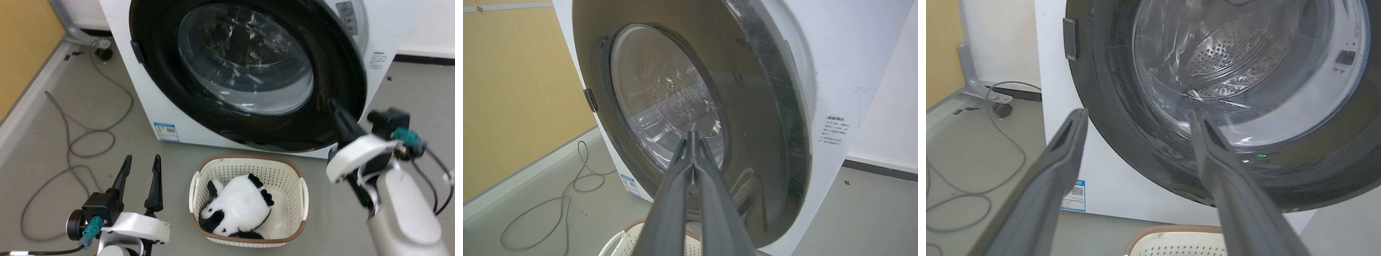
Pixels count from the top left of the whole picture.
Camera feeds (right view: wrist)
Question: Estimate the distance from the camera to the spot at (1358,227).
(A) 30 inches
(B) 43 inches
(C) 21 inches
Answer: (A) 30 inches

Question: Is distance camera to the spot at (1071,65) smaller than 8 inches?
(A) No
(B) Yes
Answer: (A) No

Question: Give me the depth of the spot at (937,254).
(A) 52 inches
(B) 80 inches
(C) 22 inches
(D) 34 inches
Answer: (C) 22 inches

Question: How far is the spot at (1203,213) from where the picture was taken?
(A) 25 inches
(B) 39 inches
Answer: (A) 25 inches

